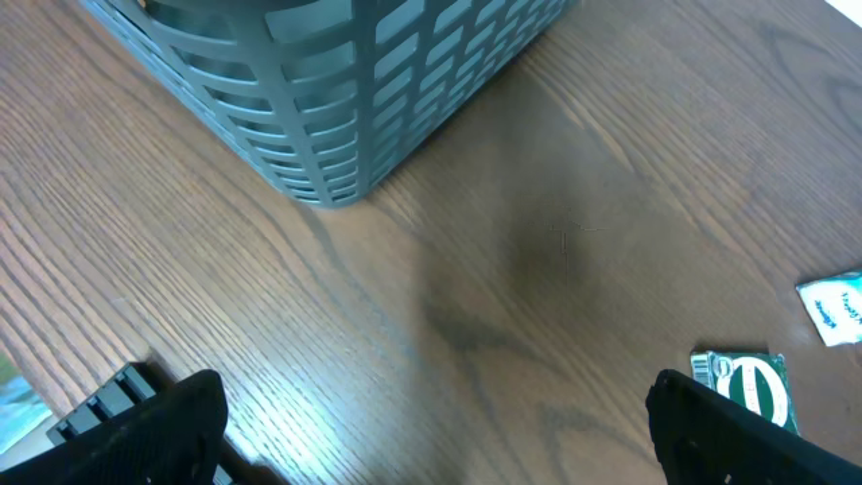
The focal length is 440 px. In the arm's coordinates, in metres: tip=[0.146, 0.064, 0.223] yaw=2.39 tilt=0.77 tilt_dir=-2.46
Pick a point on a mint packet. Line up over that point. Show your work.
Mint packet: pixel (830, 295)
Where the gripper would land: (389, 386)
Gap right in the picture ≈ 0.359 m
Gap up in the picture ≈ 0.073 m
Picture right, in the arm's axes = (cos(yaw), sin(yaw)) = (cos(2.39), sin(2.39)) = (-0.731, 0.683)
Picture up, in the arm's axes = (-sin(yaw), cos(yaw)) = (-0.683, -0.731)
Move = gap right × picture right + gap up × picture up = 0.359 × (-0.731, 0.683) + 0.073 × (-0.683, -0.731) = (-0.312, 0.192) m
Goal = tip + move = (0.146, 0.064) + (-0.312, 0.192) = (-0.166, 0.256) m
Length of the move = √((-0.312)² + 0.192²) = 0.366 m
Lined up before moving (within 0.02 m)? 0.366 ≥ 0.02, so no
